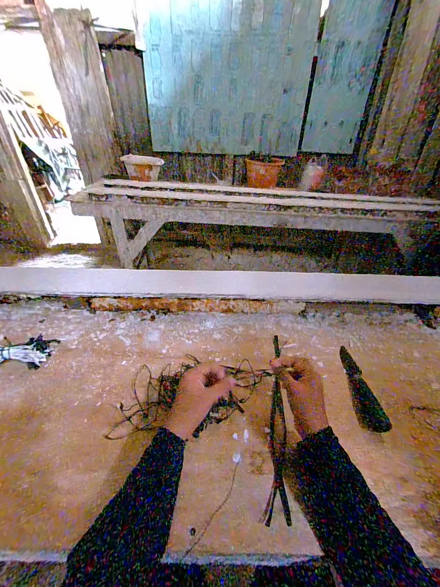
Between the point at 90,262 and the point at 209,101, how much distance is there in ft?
5.987

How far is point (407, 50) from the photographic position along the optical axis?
1835mm

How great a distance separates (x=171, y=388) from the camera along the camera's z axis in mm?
491

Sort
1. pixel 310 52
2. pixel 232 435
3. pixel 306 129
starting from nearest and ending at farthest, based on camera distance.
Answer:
pixel 232 435 → pixel 310 52 → pixel 306 129

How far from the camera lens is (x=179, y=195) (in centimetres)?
155.3

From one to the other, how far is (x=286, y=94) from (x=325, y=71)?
0.366 m

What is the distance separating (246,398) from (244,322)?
214 millimetres

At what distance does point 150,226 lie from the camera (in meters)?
1.519

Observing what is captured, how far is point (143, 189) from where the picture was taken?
4.893 ft

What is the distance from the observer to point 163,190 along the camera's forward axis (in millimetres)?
1542

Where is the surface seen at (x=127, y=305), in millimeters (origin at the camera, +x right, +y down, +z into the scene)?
(-241, 32, 660)

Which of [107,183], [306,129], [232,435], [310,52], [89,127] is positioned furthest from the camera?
[306,129]

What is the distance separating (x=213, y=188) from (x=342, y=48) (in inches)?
58.20

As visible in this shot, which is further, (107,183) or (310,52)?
(310,52)

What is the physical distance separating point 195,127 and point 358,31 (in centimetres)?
129.3

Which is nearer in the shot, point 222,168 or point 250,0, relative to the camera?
point 250,0

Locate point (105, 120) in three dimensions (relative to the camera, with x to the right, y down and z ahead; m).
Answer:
(-0.857, -1.290, 1.895)

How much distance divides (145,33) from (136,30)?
62mm

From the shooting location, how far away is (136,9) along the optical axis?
172.2 centimetres

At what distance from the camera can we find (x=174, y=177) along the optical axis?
7.393 feet

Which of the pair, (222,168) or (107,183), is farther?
(222,168)

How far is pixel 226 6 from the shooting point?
1.668 metres

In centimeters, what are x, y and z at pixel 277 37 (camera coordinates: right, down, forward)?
(39.0, -173.3, 171.7)
